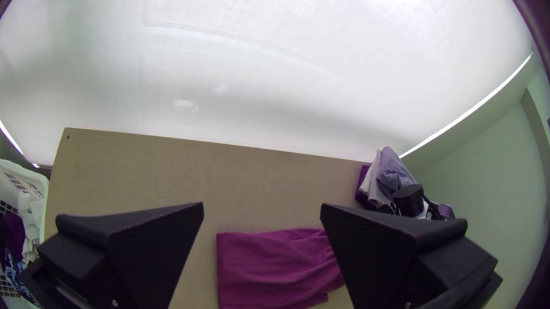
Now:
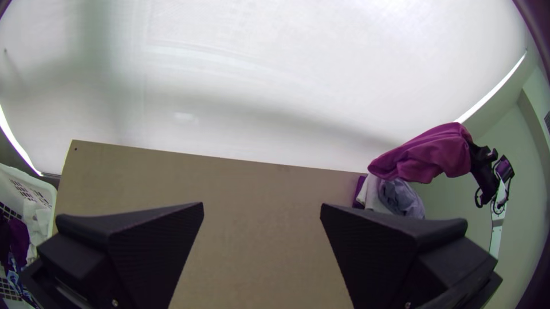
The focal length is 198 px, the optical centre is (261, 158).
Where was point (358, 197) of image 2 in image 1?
[362, 187]
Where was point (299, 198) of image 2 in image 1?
[301, 188]
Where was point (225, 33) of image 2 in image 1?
[225, 13]
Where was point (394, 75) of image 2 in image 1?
[402, 63]
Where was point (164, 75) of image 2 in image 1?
[160, 59]
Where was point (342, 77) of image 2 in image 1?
[349, 63]
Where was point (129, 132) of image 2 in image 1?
[124, 119]
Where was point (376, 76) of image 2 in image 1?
[383, 64]
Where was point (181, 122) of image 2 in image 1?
[178, 108]
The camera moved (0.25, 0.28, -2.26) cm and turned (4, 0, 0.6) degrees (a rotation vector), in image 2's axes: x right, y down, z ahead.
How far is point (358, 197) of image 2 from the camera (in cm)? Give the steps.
Same point in image 1: (362, 187)
Lens distortion: too large to triangulate
Depth: about 58.7 cm
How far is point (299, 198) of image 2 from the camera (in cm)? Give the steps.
Same point in image 1: (301, 188)
Lens distortion: small
With the camera's turn undone = (301, 188) rotated by (-4, 0, -0.6) degrees = (302, 202)
Disparity in y = 202 - 198 = 4 px, too small to triangulate
Depth: about 53.9 cm
